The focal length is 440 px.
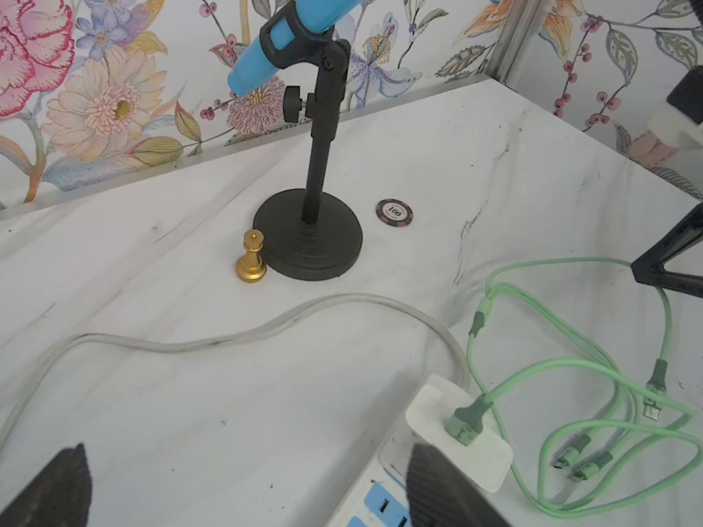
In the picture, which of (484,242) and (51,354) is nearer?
(51,354)

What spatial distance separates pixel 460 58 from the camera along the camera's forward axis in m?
0.762

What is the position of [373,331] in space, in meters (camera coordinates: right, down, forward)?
(0.015, 0.054, 0.406)

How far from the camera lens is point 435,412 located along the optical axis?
28.4cm

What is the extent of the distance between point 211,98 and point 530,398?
421 millimetres

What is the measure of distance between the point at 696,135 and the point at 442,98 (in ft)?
1.330

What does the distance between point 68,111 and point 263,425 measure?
34.2cm

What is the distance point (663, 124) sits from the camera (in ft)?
1.144

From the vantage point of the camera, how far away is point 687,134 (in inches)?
13.43

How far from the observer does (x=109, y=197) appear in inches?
17.04

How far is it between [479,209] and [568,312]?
135 mm

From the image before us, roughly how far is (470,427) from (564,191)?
1.372 feet

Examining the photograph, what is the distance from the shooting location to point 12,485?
0.262m

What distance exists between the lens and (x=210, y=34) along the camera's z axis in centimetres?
44.6

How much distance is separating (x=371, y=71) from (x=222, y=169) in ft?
0.921

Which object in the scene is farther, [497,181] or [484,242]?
[497,181]

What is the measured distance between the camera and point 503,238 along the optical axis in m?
0.520

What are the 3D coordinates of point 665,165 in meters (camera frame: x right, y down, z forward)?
(0.421, -0.134, 0.721)

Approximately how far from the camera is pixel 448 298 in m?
0.450

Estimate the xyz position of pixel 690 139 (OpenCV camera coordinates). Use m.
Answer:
(0.215, -0.079, 0.344)

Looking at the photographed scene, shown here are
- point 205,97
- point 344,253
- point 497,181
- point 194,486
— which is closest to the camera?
point 194,486

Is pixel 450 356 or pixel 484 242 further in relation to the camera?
pixel 484 242

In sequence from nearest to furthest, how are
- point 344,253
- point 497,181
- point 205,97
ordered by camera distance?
point 344,253, point 205,97, point 497,181
